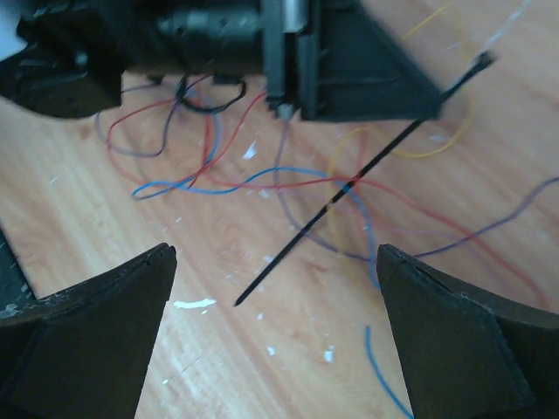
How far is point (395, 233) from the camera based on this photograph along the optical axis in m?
0.268

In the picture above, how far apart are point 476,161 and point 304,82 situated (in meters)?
0.171

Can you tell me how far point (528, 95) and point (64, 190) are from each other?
425 mm

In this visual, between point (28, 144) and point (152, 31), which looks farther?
point (28, 144)

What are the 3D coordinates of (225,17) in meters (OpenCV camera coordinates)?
(-0.028, -0.103, 0.183)

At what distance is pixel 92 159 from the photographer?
328 mm

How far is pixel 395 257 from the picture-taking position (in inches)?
4.94

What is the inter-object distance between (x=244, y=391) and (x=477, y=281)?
0.191 metres

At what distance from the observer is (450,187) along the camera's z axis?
271 millimetres

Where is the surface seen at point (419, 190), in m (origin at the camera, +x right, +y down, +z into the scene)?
(0.115, -0.013, 0.274)

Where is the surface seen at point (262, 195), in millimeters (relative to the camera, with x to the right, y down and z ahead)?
(-13, -10, 292)

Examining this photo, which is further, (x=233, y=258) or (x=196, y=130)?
(x=196, y=130)

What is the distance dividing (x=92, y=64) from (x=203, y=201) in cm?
13.6

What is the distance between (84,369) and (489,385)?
0.092 m

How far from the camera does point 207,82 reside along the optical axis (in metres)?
0.333

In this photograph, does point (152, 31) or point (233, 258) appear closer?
point (152, 31)

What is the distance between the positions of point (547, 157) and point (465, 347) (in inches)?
10.40

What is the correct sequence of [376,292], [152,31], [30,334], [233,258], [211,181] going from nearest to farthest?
[30,334], [152,31], [376,292], [233,258], [211,181]

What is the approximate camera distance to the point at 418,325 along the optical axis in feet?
0.341

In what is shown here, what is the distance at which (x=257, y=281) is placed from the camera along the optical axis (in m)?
0.272

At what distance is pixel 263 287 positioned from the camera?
0.271 metres

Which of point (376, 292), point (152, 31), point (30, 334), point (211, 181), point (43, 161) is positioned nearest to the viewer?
point (30, 334)

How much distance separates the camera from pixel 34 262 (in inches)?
12.08
